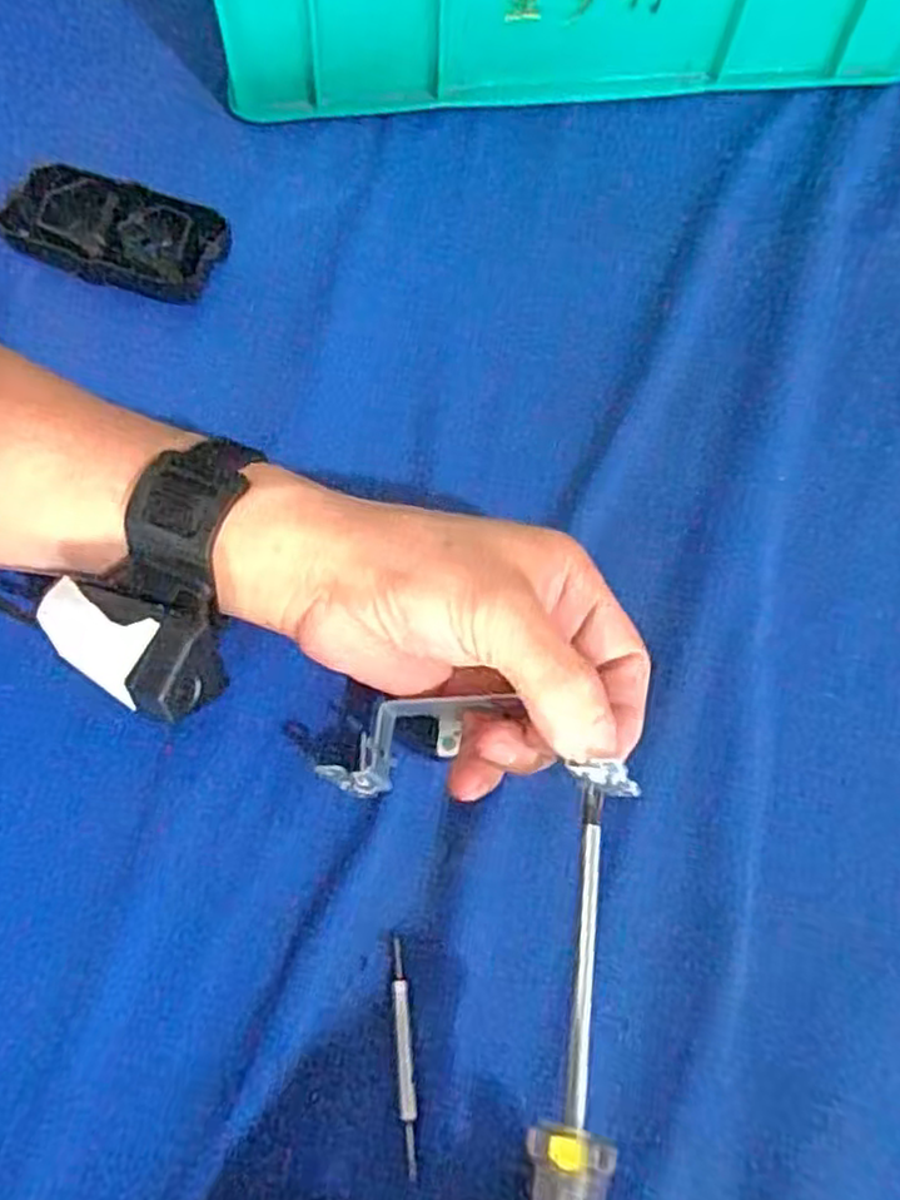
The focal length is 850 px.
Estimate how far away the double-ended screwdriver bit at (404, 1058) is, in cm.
28.4
